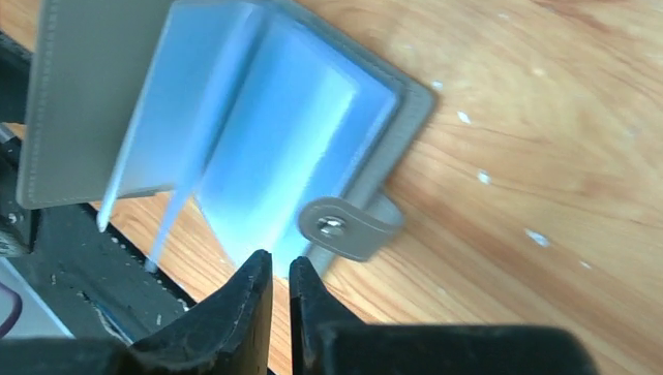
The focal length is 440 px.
From the camera's viewpoint, the closer of pixel (56, 39) and pixel (198, 133) is pixel (56, 39).
Subtracting the depth of pixel (582, 48) from that of pixel (461, 143) gives 22 mm.
The direct distance between pixel (461, 143) and pixel (304, 125) works out to 55 mm.
